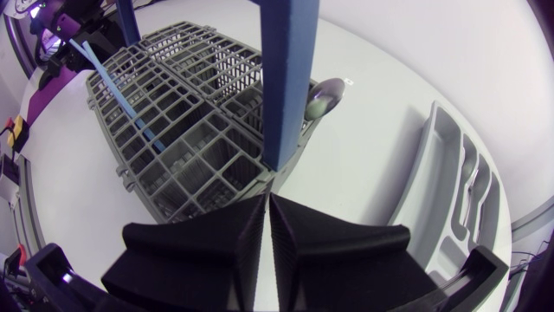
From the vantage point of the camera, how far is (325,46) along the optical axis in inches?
16.31

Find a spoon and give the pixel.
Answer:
[322,95]

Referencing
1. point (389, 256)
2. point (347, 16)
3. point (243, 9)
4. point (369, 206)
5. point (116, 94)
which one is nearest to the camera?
point (389, 256)

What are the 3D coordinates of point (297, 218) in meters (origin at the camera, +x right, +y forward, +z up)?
(0.009, 0.062, -0.024)

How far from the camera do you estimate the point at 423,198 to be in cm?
23.1

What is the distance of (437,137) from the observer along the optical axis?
0.300 m

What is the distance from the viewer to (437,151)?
11.12 inches

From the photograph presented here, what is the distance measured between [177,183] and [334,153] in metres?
0.215

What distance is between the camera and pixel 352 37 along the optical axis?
1.549 ft

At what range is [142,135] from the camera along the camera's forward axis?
108 mm

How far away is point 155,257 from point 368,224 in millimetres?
240

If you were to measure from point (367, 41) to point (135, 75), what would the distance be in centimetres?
60.8

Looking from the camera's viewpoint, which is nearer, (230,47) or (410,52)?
(230,47)

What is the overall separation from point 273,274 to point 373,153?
0.215 metres

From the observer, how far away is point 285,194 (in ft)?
0.731

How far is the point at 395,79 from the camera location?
0.387 metres

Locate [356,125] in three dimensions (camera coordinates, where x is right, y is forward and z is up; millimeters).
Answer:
(139, 291, 33)
